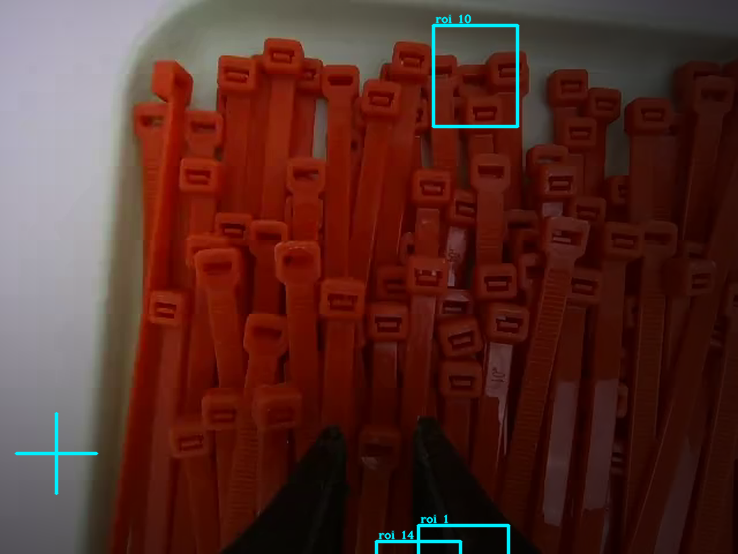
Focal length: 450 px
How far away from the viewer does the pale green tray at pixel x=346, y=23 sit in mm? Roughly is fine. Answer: 113 mm.
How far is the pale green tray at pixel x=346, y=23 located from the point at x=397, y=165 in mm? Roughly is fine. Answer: 39 mm.
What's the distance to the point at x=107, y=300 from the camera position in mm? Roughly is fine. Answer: 108 mm.
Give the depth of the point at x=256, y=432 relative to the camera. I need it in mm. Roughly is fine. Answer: 98 mm.
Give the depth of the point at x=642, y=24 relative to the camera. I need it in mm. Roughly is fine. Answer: 115 mm.
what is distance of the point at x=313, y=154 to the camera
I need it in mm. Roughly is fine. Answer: 114 mm.
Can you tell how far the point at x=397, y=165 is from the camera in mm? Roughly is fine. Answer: 109 mm.
